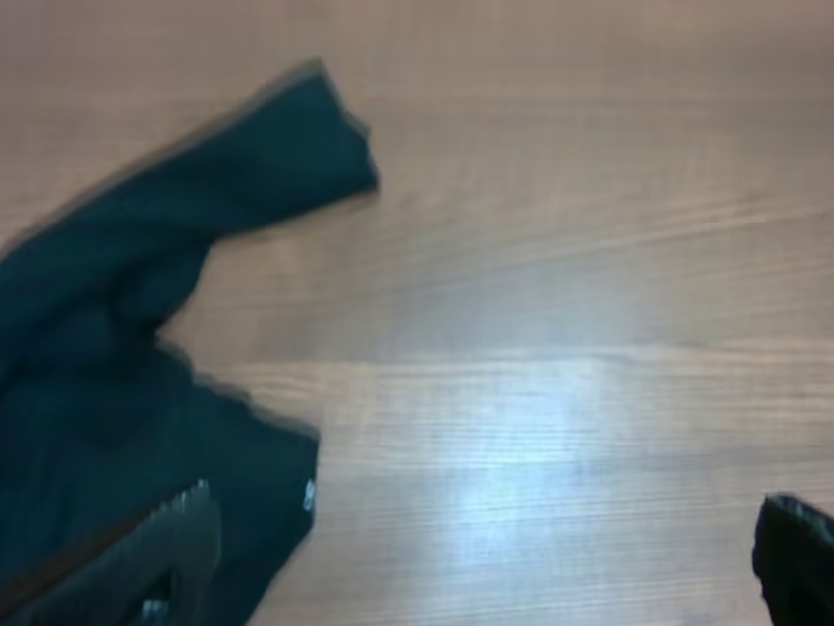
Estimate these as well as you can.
Compared with the jaws, is the dark fabric located at column 80, row 428 on the left or the right? Use a full sentence. To grasp the dark fabric located at column 80, row 428, the jaws have to slide left.
How much approach distance remains between the fingertips and the dark fabric located at column 80, row 428? Use a full sentence. Counting only the direction the gripper points, the dark fabric located at column 80, row 428 is ahead of the jaw tips by 18.5 cm.
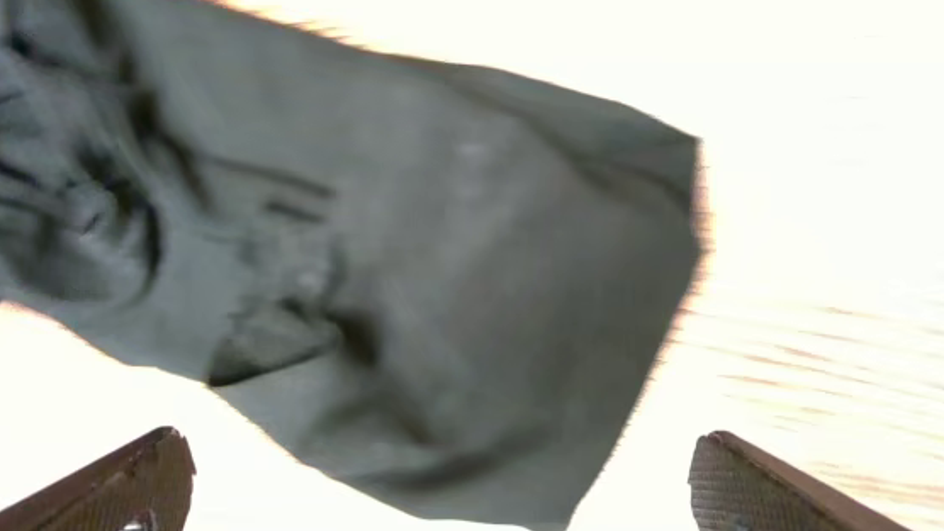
Compared with the jaws, is the cloth located at column 367, row 234 on the left or the right? Use a full sentence. To grasp the cloth located at column 367, row 234, the jaws have to slide left.
How much approach distance remains between the fingertips and the cloth located at column 367, row 234? Use a full sentence. Counting only the direction the gripper points, the cloth located at column 367, row 234 is ahead of the jaw tips by 16.0 cm.
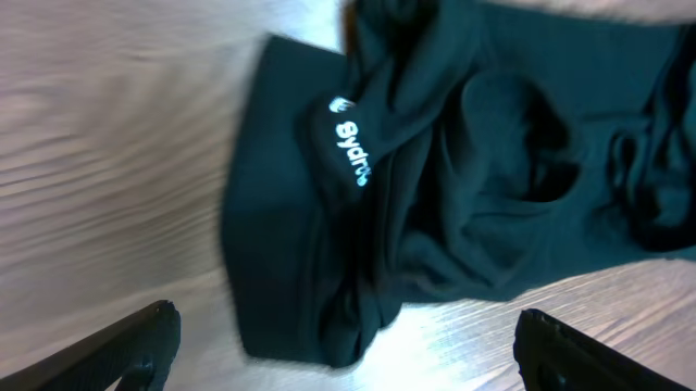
Compared with the jaws, is the dark fabric located at column 486, row 184 on the left or the right? Use a full sentence. To grasp the dark fabric located at column 486, row 184, the jaws have to slide right.
How much approach distance remains between the fingertips and the dark fabric located at column 486, row 184? Use a full sentence. Counting only the direction the gripper points, the dark fabric located at column 486, row 184 is ahead of the jaw tips by 15.3 cm.
